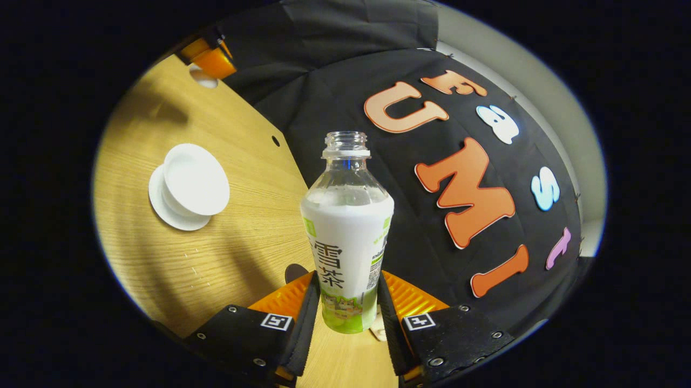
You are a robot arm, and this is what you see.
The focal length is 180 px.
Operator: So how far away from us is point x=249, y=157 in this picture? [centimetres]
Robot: Somewhere near 36.6 centimetres.
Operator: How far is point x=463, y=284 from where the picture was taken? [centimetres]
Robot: It's 42.7 centimetres away.
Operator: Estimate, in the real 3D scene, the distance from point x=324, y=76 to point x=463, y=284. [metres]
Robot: Straight line: 1.097 metres.
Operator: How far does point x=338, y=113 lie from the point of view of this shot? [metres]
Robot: The depth is 0.594 metres.
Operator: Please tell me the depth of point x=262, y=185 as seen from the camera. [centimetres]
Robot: Point x=262, y=185 sits about 36.4 centimetres away.
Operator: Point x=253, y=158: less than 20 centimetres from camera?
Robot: No.
